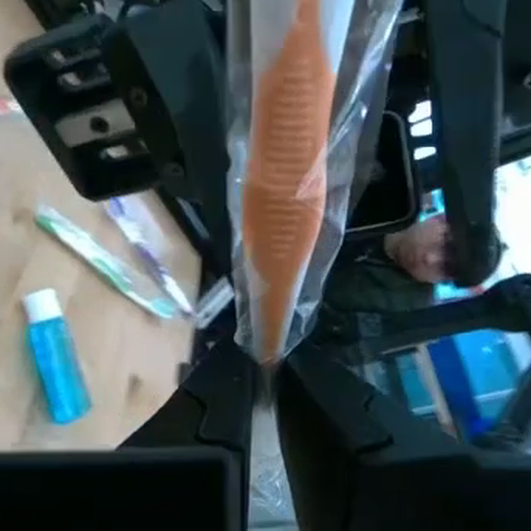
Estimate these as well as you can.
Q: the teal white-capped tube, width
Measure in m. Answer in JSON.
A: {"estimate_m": 0.026}
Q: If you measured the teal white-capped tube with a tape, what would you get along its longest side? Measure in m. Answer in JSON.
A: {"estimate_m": 0.092}
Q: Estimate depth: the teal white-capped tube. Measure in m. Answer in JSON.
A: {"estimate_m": 0.340}
